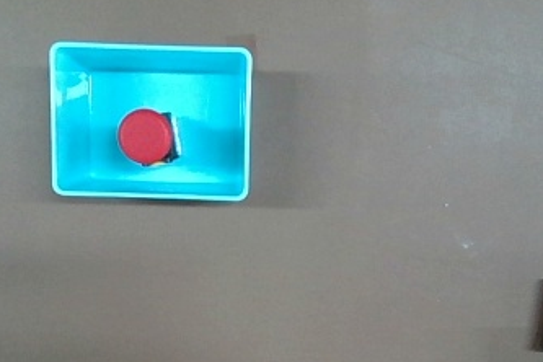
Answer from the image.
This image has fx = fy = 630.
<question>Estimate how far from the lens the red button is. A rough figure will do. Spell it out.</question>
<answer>forty-four centimetres</answer>
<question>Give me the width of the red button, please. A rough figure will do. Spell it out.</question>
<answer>four centimetres</answer>
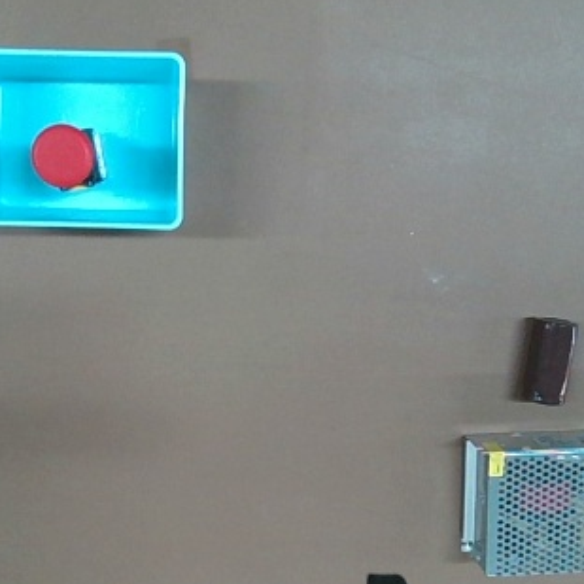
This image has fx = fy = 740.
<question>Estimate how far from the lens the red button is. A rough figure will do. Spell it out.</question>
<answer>forty-five centimetres</answer>
